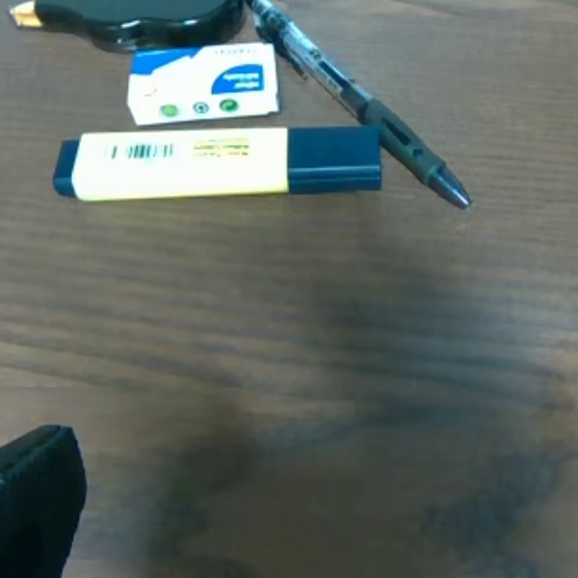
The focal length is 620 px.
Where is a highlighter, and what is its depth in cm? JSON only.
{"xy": [163, 165], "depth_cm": 21.5}
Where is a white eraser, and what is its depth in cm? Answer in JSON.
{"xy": [193, 84], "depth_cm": 23.3}
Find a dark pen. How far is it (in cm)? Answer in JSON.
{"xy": [282, 33], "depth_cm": 25.9}
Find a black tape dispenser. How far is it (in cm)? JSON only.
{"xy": [163, 4], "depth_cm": 25.3}
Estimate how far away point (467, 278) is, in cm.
21.2
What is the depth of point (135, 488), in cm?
17.5
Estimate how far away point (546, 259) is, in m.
0.216
